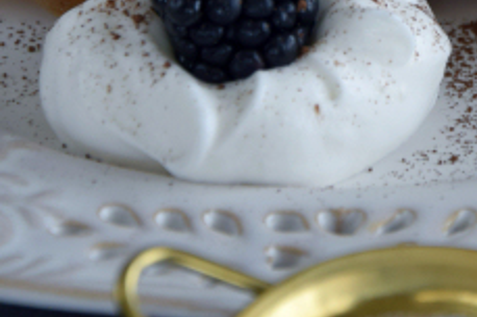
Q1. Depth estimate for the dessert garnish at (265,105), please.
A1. approx. 251 mm

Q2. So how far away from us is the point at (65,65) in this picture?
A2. approx. 257 mm

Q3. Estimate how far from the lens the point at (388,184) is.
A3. approx. 256 mm

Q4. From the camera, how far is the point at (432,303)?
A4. approx. 227 mm

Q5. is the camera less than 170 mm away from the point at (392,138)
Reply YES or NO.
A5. NO

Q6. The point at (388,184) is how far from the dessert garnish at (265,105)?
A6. approx. 19 mm

